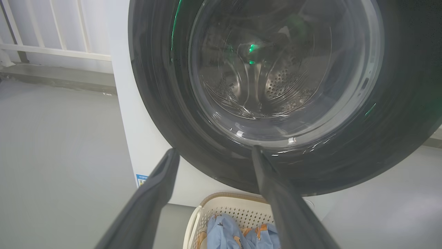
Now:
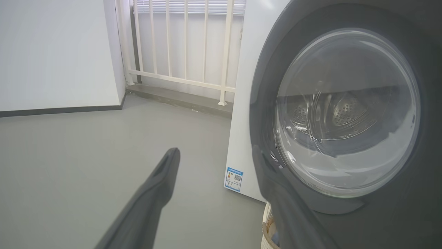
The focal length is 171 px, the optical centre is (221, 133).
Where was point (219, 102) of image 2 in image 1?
hidden
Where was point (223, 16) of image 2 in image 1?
out of view
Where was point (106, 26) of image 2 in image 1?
out of view
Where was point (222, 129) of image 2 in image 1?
hidden
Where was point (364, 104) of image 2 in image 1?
[300, 70]
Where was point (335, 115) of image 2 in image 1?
[268, 88]
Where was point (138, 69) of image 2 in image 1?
[15, 42]
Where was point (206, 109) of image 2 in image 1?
hidden
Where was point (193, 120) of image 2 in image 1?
[104, 107]
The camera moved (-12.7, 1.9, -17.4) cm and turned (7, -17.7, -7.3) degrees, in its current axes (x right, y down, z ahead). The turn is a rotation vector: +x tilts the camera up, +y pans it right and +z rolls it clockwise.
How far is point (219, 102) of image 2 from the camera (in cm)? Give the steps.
Match in image 1: hidden, so can't triangulate
Depth by eye: about 158.9 cm
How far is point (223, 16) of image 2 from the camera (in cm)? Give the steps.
Match in image 1: out of view, so can't triangulate
Depth by eye: about 128.9 cm
